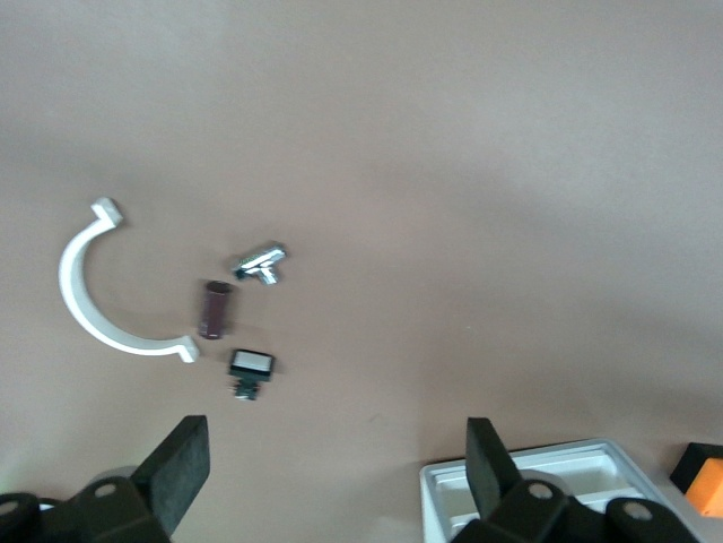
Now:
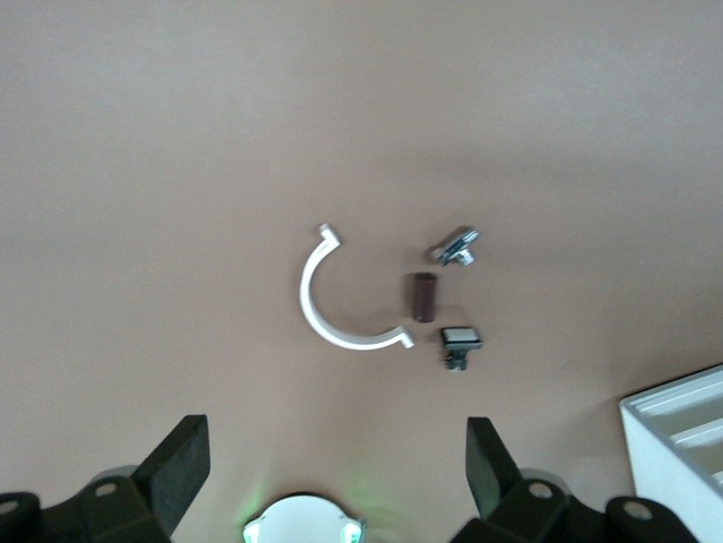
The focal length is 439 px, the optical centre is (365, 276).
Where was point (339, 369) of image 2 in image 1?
[108, 369]
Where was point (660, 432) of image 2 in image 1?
[443, 511]
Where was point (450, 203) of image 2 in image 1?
[261, 211]
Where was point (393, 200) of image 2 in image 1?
[194, 192]
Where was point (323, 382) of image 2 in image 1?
[87, 381]
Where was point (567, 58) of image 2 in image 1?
[415, 85]
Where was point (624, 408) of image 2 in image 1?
[423, 476]
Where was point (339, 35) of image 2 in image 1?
out of view
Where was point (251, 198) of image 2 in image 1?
[15, 144]
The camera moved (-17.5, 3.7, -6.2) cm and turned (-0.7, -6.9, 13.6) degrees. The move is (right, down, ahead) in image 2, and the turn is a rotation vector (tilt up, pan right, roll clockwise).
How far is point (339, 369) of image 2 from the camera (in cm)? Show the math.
In image 1: (108, 369)
Lens distortion: small
Without the rotation = (108, 369) rotated by (0.7, 6.9, -13.6) degrees = (201, 407)
Shift in x = 201 - 339 = -138 px
Pixels from centre = 201 - 365 = -164 px
Depth = (focal length * move right - pixels from centre * move ahead) / shift = (439 * (-17.5) - (-164) * (-6.2)) / (-138) = (-7682.5 - 1016.8) / (-138) = -8699.3 / (-138) = 63.0 cm
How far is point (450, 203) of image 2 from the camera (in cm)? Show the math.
In image 1: (261, 211)
Lens distortion: small
Without the rotation = (261, 211) rotated by (0.7, 6.9, -13.6) degrees = (302, 227)
Shift in x = 302 - 450 = -148 px
Pixels from centre = 302 - 365 = -63 px
Depth = (focal length * move right - pixels from centre * move ahead) / shift = (439 * (-17.5) - (-63) * (-6.2)) / (-148) = (-7682.5 - 390.6) / (-148) = -8073.1 / (-148) = 54.5 cm
